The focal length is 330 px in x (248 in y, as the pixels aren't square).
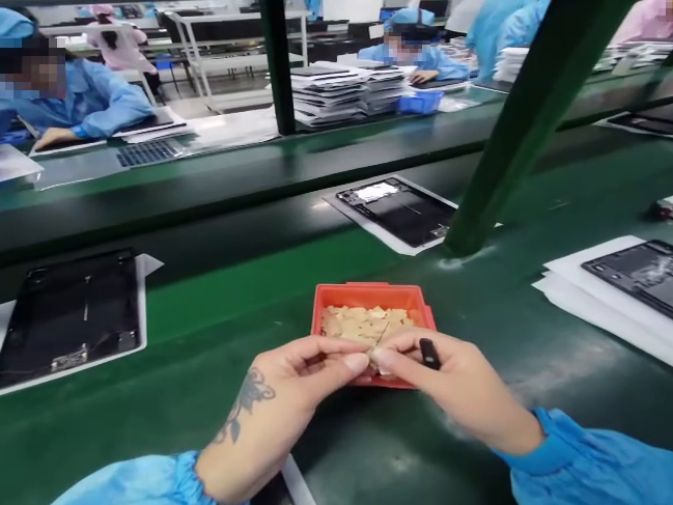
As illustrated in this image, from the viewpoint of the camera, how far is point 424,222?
61.3 cm

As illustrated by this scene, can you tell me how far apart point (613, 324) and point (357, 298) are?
304 mm

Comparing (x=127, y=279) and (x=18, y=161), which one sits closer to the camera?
(x=127, y=279)

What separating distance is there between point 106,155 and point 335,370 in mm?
1023

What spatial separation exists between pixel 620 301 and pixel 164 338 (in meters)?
0.578

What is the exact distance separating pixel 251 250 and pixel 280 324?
0.621 feet

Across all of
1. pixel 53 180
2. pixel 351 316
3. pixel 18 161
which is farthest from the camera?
pixel 18 161

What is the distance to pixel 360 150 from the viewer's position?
3.663 ft

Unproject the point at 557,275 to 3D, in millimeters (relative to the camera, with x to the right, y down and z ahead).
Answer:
(302, 38, 481)

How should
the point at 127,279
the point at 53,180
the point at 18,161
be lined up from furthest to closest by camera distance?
the point at 18,161 → the point at 53,180 → the point at 127,279

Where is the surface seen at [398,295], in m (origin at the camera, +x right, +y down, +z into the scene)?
(0.074, 0.066, 0.411)

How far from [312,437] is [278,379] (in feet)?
0.545

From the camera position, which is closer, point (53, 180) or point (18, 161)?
point (53, 180)

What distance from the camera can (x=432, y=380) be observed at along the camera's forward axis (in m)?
0.258

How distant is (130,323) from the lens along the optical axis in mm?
444

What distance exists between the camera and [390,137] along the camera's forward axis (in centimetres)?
113.0

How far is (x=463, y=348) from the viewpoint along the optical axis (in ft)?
0.899

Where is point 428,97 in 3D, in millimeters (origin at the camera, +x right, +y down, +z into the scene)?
(315, -707, 1086)

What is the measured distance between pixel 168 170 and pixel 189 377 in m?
0.790

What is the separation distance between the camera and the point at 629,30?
170.4 cm

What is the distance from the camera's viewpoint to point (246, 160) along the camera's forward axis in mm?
970

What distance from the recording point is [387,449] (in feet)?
1.076
